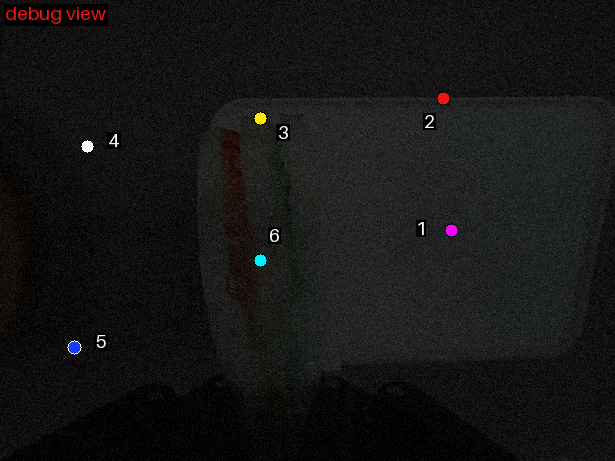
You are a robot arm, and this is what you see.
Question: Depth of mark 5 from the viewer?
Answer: Depth: 15.5 inches.

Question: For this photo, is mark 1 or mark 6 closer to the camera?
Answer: Mark 6 is closer to the camera.

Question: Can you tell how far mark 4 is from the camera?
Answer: Approximately 13.5 inches.

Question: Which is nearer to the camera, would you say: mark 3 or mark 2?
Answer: The closer one is mark 3.

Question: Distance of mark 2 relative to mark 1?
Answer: I'd say 5.0 inches.

